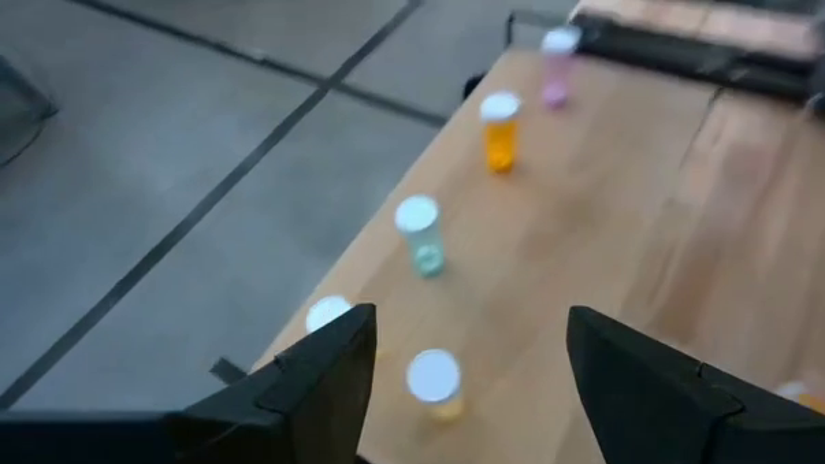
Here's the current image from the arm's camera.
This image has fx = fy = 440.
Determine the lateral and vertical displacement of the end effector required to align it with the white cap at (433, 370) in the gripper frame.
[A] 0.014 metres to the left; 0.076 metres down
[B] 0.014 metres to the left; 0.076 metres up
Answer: A
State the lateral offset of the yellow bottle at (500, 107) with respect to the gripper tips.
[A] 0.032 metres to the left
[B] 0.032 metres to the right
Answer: B
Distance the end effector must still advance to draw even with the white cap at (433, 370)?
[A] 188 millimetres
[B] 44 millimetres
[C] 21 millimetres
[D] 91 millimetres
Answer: D
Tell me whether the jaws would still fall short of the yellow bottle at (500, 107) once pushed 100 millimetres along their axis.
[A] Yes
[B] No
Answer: A
